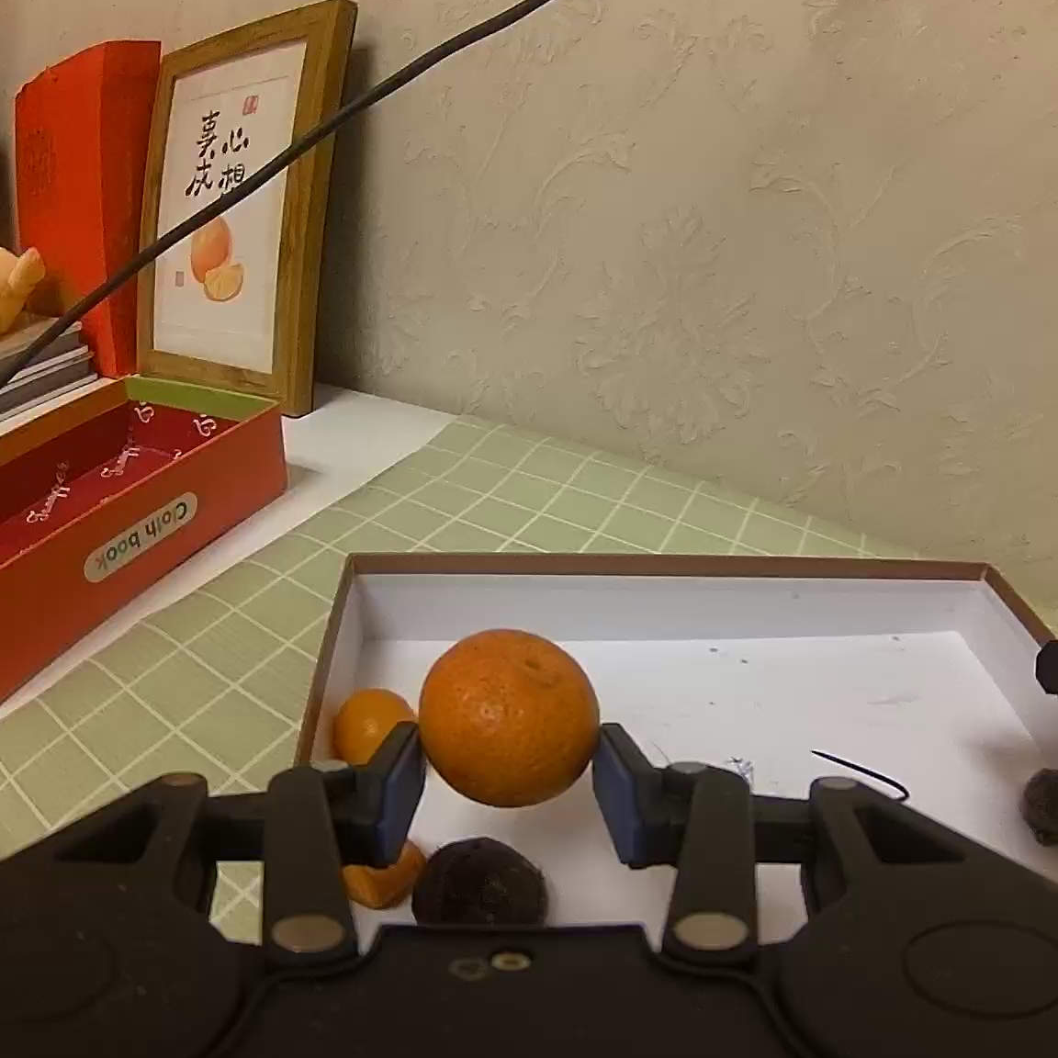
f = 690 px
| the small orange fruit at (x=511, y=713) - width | 0.037 m |
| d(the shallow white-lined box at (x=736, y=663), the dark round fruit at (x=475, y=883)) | 0.170 m |
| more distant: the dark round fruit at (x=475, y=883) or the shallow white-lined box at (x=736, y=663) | the shallow white-lined box |
